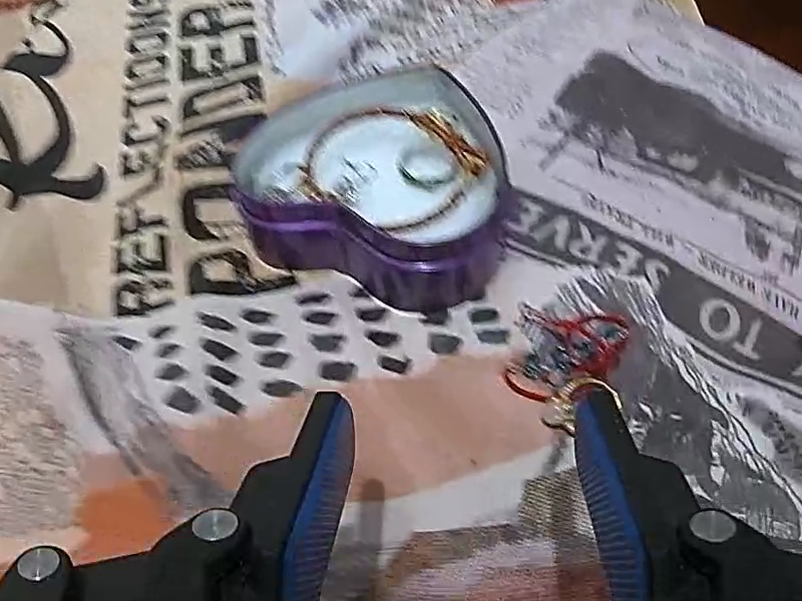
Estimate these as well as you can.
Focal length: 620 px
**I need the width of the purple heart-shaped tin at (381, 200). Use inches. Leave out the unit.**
3.7

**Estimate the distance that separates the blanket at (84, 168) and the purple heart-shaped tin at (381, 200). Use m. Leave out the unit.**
0.140

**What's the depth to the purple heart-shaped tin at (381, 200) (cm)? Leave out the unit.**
21.4

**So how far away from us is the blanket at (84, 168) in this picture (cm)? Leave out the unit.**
23.1

